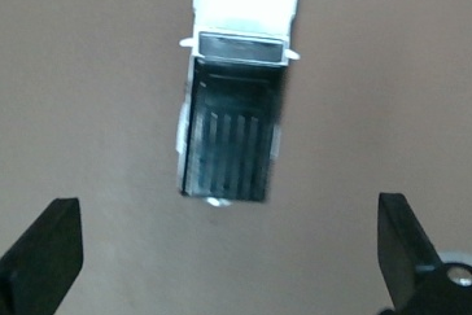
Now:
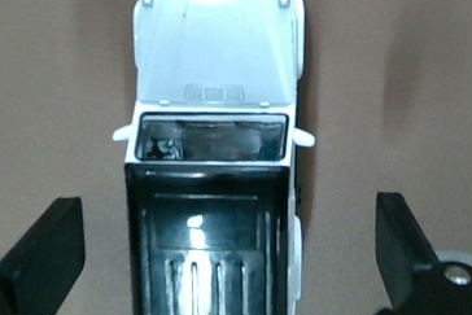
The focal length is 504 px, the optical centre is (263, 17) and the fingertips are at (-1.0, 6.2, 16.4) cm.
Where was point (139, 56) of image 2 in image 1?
[197, 0]
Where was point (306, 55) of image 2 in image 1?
[298, 8]
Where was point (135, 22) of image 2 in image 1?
out of view
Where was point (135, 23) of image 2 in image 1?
out of view
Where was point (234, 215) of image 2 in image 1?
[252, 87]
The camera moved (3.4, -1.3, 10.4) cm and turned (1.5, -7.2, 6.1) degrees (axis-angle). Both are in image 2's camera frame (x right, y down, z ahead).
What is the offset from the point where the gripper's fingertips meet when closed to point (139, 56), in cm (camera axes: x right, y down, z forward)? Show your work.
Same point in image 1: (197, 0)
Lens distortion: small
Without the rotation = (197, 0) rotated by (-1.5, 7.2, -6.1) degrees = (260, 17)
Parallax in x = 260 - 139 = 121 px
Pixels from centre = 260 - 263 = -3 px
Depth = (focal length * move right - pixels from centre * move ahead) / parallax = (504 * 3.4 - (-3) * 10.4) / 121 = (1713.6 - (-31.2)) / 121 = 1744.8 / 121 = 14.4 cm
Right of the camera = (x - centre x) * depth / focal length = (139 - 263) * 14.4 / 504 = -3.5 cm
Down from the camera = (y - centre y) * depth / focal length = (56 - 17) * 14.4 / 504 = 1.1 cm
From the fingertips = (right, down, depth) - fingertips = (-3.5, 1.1, 14.4) - (-1.0, 6.2, 16.4) = (-2.5, -5.1, -2.0) cm
Is that point where the fingertips would close? no
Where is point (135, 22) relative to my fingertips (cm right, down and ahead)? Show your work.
Same point in image 1: out of view, so can't triangulate
Depth by eye: about 14.5 cm
Right of the camera = (x - centre x) * depth / focal length = (135 - 263) * 14.5 / 504 = -3.7 cm
Down from the camera = (y - centre y) * depth / focal length = (22 - 17) * 14.5 / 504 = 0.1 cm
From the fingertips = (right, down, depth) - fingertips = (-3.7, 0.1, 14.5) - (-1.0, 6.2, 16.4) = (-2.7, -6.1, -1.9) cm
Is that point where the fingertips would close? no
